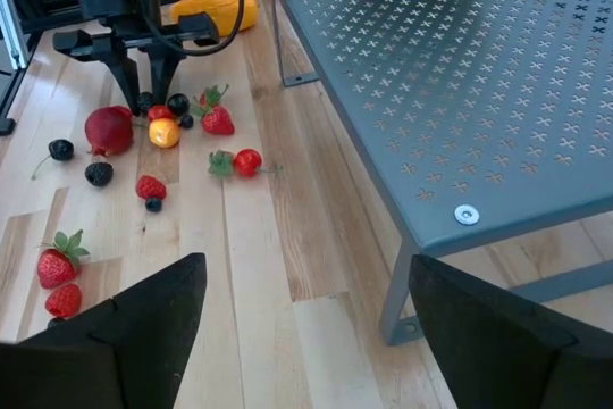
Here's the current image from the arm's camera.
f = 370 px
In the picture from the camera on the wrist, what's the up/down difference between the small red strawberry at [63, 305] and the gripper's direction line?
down by 12 cm

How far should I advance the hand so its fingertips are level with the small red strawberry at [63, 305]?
14 cm

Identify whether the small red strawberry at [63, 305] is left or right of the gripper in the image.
left

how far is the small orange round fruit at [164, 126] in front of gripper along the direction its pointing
29 cm

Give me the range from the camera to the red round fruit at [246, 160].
35 cm

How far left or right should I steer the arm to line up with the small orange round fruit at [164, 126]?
left by 13 cm

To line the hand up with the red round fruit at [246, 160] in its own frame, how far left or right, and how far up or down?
left by 4 cm, down by 3 cm

